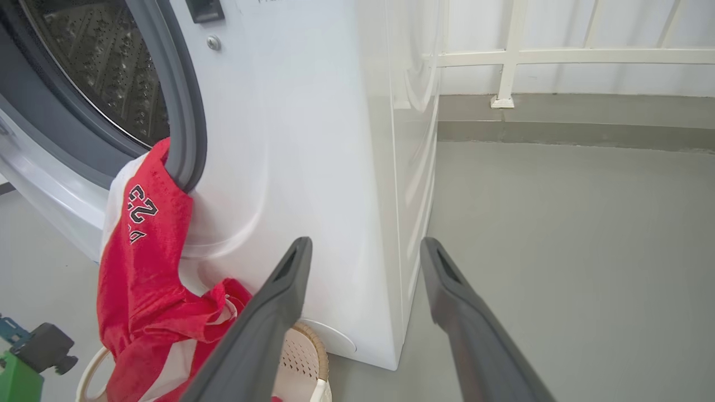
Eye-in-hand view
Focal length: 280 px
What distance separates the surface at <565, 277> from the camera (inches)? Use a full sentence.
The camera is separated from the surface at <565, 277> by 20.4 inches.
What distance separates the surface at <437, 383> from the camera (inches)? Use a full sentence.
The camera is separated from the surface at <437, 383> by 16.3 inches.
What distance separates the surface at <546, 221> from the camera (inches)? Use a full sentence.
The camera is separated from the surface at <546, 221> by 25.0 inches.
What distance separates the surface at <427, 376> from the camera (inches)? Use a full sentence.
The camera is separated from the surface at <427, 376> by 16.6 inches.
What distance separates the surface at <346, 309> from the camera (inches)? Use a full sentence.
The camera is separated from the surface at <346, 309> by 12.4 inches.
